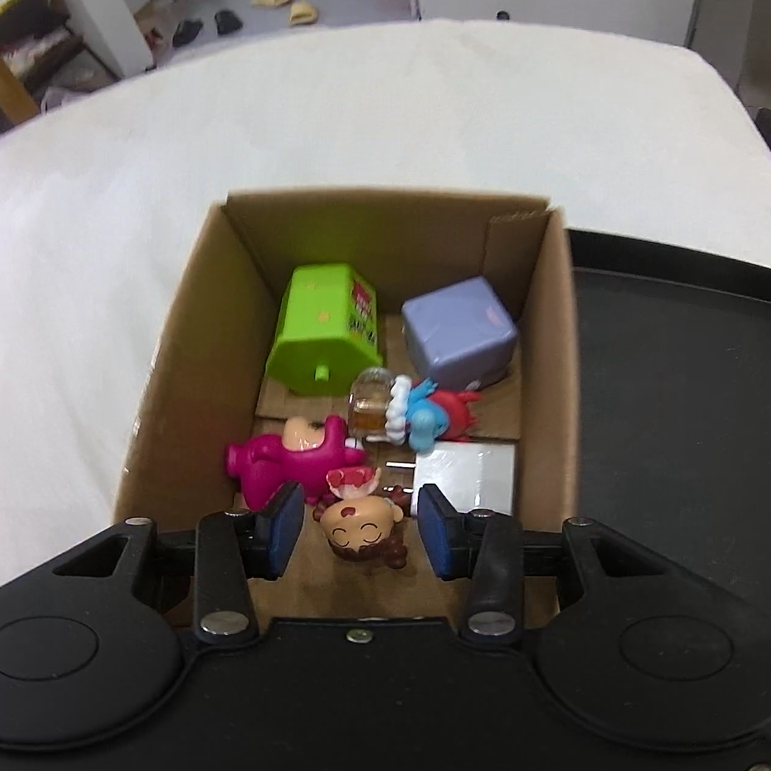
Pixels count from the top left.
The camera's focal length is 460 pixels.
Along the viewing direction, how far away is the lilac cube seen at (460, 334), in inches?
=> 8 inches
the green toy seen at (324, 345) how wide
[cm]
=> 5 centimeters
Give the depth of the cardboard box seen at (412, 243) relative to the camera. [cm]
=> 21 centimeters
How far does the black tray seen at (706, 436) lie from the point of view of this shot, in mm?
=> 211 millimeters
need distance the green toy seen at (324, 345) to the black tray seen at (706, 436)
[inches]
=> 9 inches
